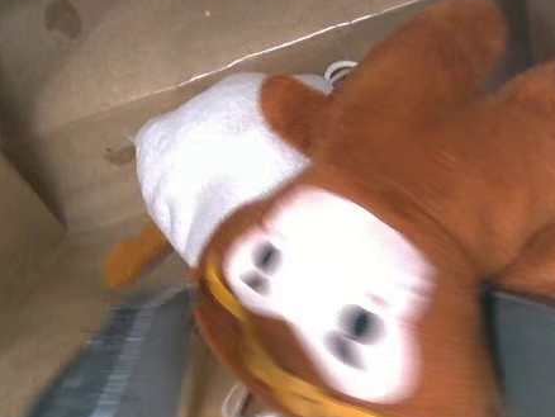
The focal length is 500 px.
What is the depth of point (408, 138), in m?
0.108
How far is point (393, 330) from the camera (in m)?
0.091
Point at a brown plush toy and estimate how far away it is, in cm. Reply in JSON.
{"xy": [439, 189], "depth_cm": 9.8}
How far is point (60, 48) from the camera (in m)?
0.229
